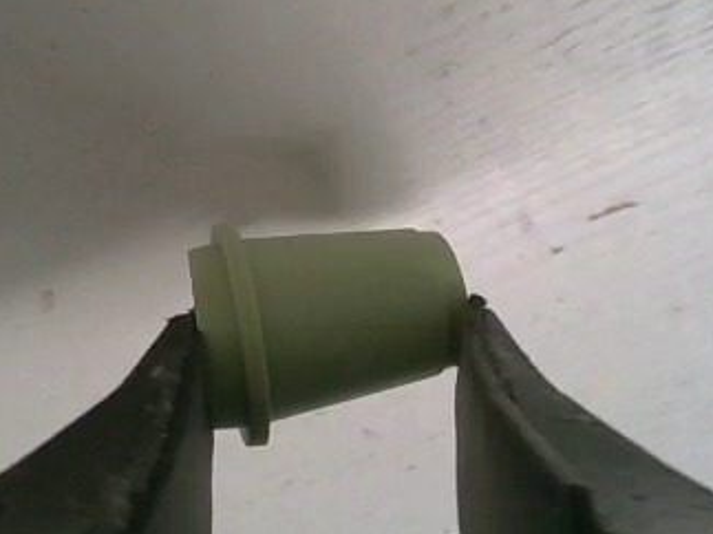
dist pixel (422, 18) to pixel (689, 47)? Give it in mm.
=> 51 millimeters.
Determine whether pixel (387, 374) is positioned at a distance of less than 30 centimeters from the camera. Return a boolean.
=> True
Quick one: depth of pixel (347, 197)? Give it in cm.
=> 17.5 centimeters.
